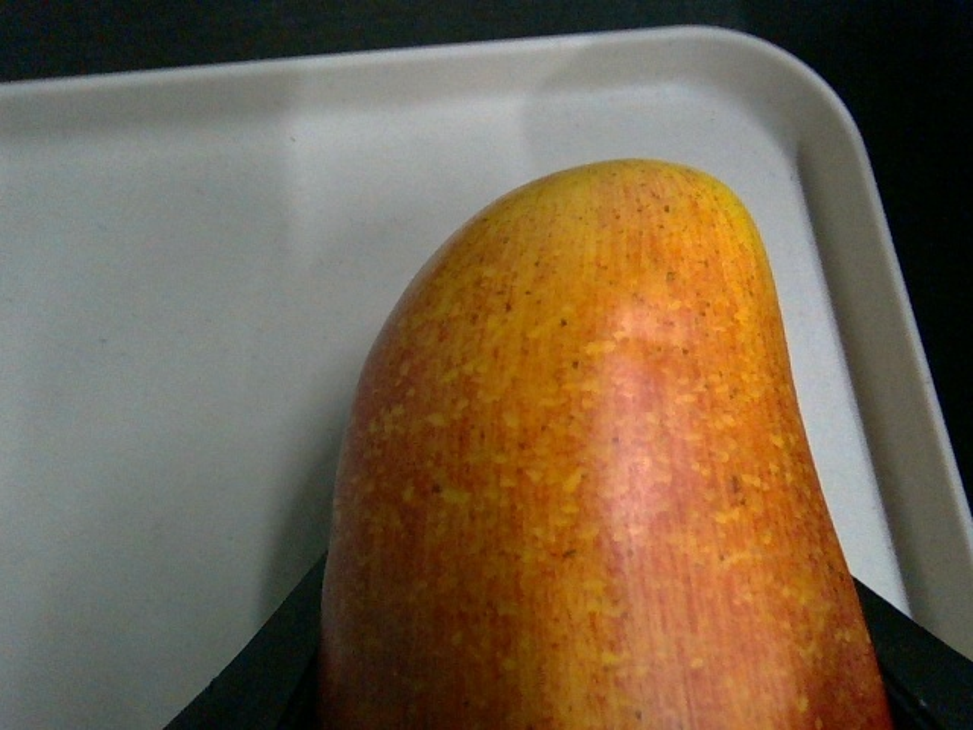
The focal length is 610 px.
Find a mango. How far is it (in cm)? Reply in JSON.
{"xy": [608, 488], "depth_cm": 5.4}
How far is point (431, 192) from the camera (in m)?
0.13
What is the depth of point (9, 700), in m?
0.11
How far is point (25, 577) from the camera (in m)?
0.11
